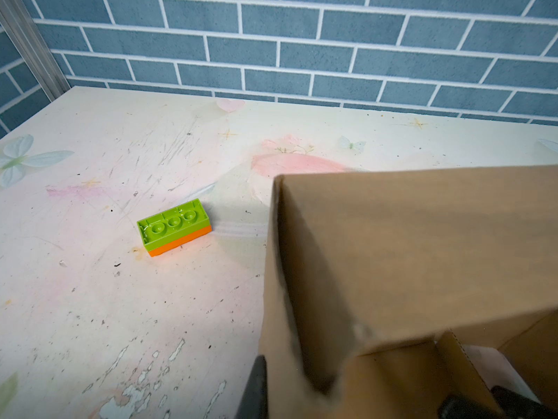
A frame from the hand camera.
Operator: Which sits closer to the camera, point (309,46) or point (250,232), in this frame?
Robot: point (250,232)
Operator: In this image, is point (208,32) over 40 inches away from the camera? Yes or no?
Robot: no
Operator: For this image, determine the depth of point (226,391). Answer in inches. A rough figure will do.
Robot: 7
